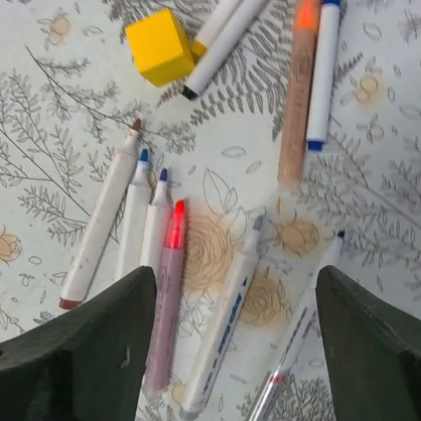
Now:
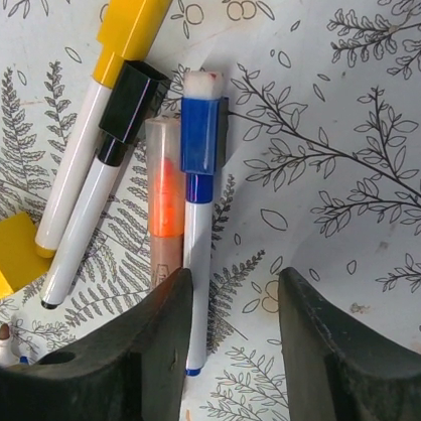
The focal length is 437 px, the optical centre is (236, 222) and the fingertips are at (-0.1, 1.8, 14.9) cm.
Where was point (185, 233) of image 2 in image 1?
[319, 31]
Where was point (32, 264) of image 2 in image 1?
[187, 58]
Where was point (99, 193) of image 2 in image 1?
[254, 3]
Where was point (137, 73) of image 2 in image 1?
out of view
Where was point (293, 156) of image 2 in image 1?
out of view
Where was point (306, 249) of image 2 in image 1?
[393, 52]
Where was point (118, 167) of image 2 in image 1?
out of view
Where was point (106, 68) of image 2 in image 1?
out of view
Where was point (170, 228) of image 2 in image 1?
[312, 23]
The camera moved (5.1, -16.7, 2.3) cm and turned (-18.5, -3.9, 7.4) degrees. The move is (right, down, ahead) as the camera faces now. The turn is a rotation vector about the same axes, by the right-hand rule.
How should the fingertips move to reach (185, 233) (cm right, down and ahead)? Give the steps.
Same point in image 1: (319, 31)
Lens distortion: small
Corrected for the turn = (319, 31) rotated by (18.5, 3.9, -7.4) degrees = (332, -193)
Shift in y = -193 - 233 = -426 px
Pixels from centre = -193 - 222 = -415 px
Depth = (focal length * move down - pixels from centre * move ahead) / shift = (437 * (-16.7) - (-415) * 2.3) / (-426) = (-7297.9 - (-954.5)) / (-426) = -6343.4 / (-426) = 14.9 cm
Right of the camera = (x - centre x) * depth / focal length = (185 - 236) * 14.9 / 437 = -1.7 cm
Down from the camera = (y - centre y) * depth / focal length = (233 - 222) * 14.9 / 437 = 0.4 cm
From the fingertips = (right, down, depth) - fingertips = (-1.7, 0.4, 14.9) - (-0.1, 1.8, 14.9) = (-1.6, -1.4, 0.0) cm
Between the fingers? maybe
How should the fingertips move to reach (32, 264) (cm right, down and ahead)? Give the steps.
Same point in image 1: (187, 58)
Lens distortion: small
Corrected for the turn = (187, 58) rotated by (18.5, 3.9, -7.4) degrees = (175, -122)
Shift in y = -122 - 264 = -386 px
Pixels from centre = -122 - 222 = -344 px
Depth = (focal length * move down - pixels from centre * move ahead) / shift = (437 * (-16.7) - (-344) * 2.3) / (-386) = (-7297.9 - (-791.2)) / (-386) = -6506.7 / (-386) = 16.9 cm
Right of the camera = (x - centre x) * depth / focal length = (32 - 236) * 16.9 / 437 = -7.9 cm
Down from the camera = (y - centre y) * depth / focal length = (264 - 222) * 16.9 / 437 = 1.6 cm
From the fingertips = (right, down, depth) - fingertips = (-7.9, 1.6, 16.9) - (-0.1, 1.8, 14.9) = (-7.8, -0.2, 2.0) cm
Between the fingers? no
